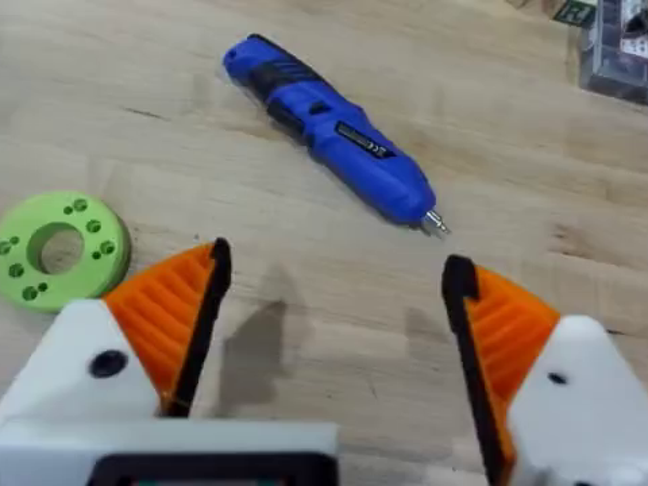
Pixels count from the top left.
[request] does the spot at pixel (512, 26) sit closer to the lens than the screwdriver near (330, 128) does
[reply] No
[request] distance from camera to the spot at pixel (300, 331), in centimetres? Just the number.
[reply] 37.0
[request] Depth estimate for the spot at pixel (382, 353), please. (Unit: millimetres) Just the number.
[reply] 373
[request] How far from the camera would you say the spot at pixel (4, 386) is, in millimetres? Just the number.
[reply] 338
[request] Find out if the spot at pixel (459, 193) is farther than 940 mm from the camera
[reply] No
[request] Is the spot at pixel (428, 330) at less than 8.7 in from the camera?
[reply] No
